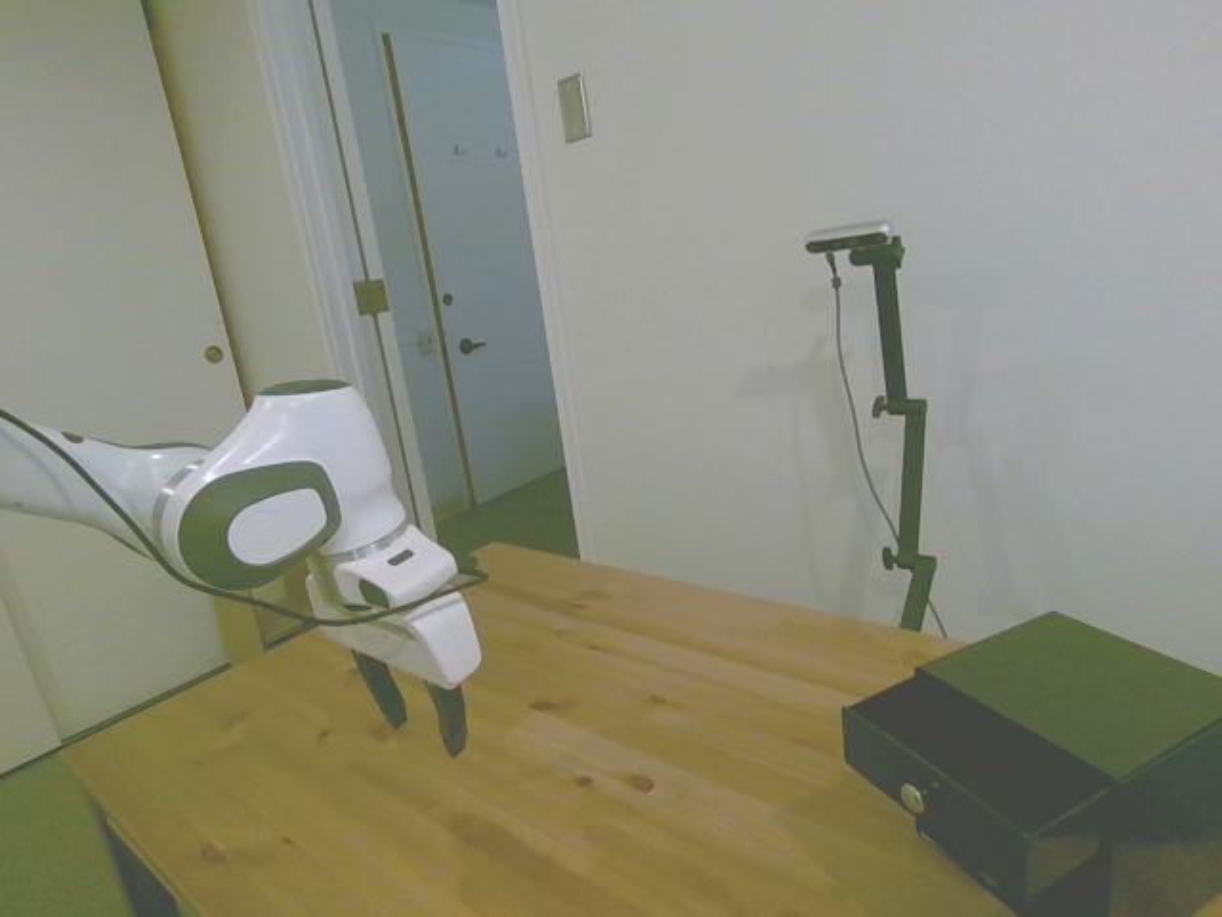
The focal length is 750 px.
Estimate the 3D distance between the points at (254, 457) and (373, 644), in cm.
21.3
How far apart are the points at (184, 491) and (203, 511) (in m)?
0.028
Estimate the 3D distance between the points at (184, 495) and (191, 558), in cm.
4.3
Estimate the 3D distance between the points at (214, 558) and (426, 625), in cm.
15.9
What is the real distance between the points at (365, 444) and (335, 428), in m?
0.028
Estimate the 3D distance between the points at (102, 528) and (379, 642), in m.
0.228
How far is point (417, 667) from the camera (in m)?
0.625
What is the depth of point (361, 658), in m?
0.705
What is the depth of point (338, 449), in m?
0.571
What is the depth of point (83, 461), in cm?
53.8
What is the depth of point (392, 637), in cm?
63.2
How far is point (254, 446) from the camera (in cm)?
53.6
